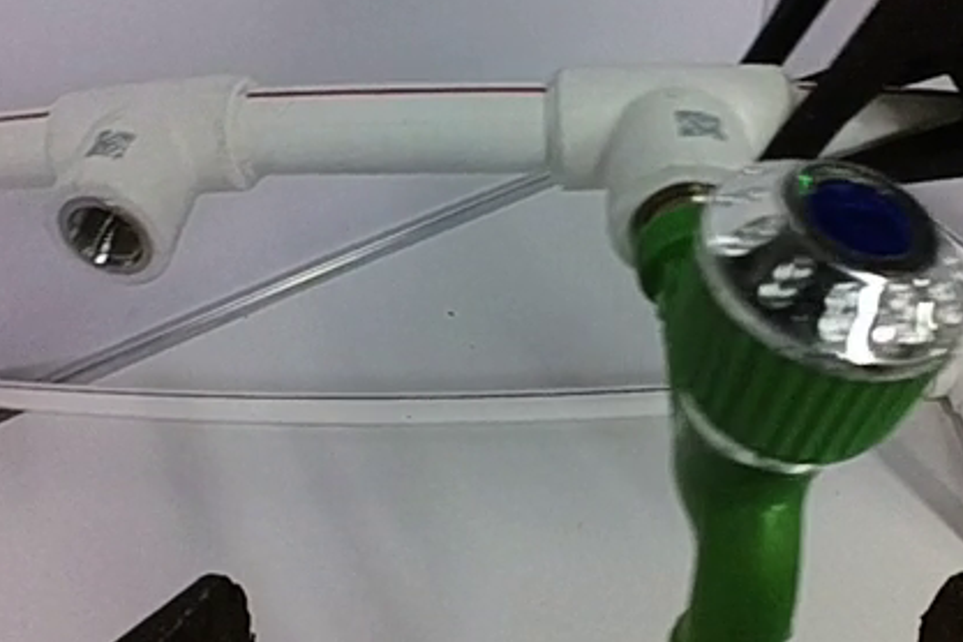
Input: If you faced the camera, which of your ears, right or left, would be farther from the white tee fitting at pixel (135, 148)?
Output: left
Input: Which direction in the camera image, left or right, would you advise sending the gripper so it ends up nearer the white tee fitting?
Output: left
